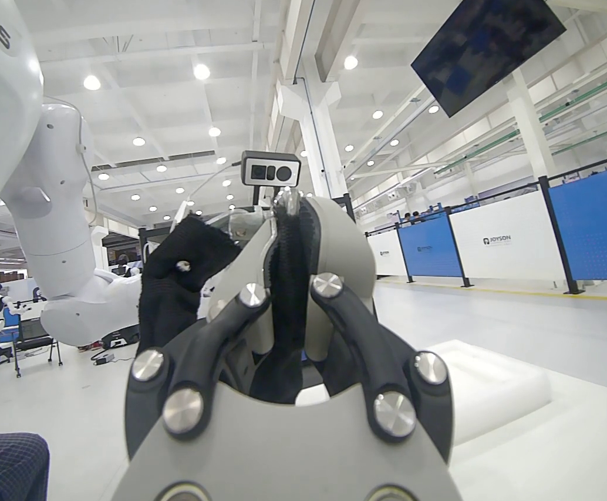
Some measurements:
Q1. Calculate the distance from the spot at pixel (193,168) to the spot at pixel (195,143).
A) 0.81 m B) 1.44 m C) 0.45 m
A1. A

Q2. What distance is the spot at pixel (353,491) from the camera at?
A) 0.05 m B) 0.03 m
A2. A

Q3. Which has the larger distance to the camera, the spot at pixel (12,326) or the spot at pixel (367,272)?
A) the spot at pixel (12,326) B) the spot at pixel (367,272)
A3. A

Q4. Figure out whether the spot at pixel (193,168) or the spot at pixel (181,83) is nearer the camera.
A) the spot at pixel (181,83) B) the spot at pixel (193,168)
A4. A

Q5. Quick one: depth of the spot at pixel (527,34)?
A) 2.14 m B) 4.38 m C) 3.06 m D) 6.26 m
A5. A

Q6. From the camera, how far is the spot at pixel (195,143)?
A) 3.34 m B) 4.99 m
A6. B

